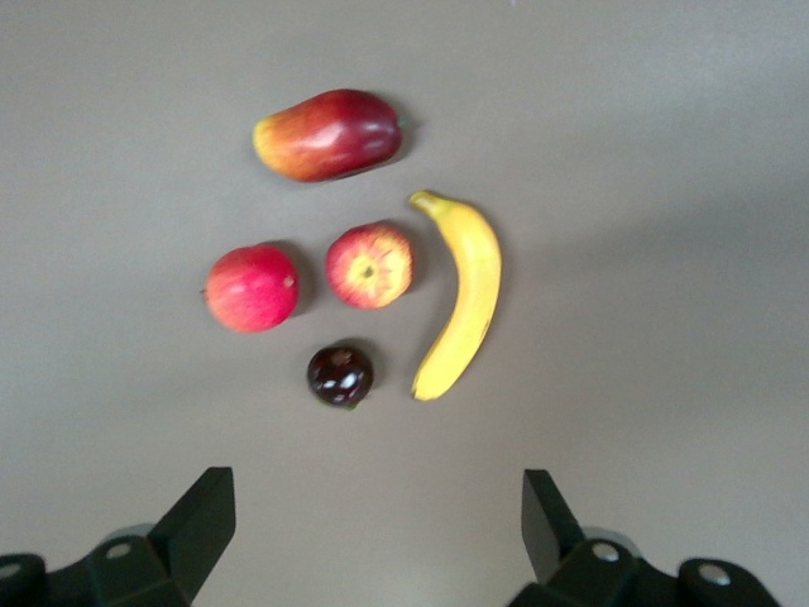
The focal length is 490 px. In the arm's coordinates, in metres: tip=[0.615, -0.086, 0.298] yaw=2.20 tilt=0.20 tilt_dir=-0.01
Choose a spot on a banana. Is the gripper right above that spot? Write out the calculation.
Banana: pixel (462, 297)
Spot straight below the gripper: (436, 294)
Error right in the image: about 0.024 m
Error up in the image: about 0.005 m
Image right, in the arm's axes = (cos(yaw), sin(yaw)) = (cos(2.20), sin(2.20)) = (-0.589, 0.808)
Image up, in the arm's axes = (-sin(yaw), cos(yaw)) = (-0.808, -0.589)
Move = error right * image right + error up * image up = 0.024 * (-0.589, 0.808) + 0.005 * (-0.808, -0.589) = (-0.018, 0.016) m
New position = tip + move = (0.615, -0.086) + (-0.018, 0.016) = (0.597, -0.070) m
Distance to move = sqrt((-0.018)^2 + 0.016^2) = 0.024 m
Lined up (within 0.02 m)? 0.024 >= 0.02, so no
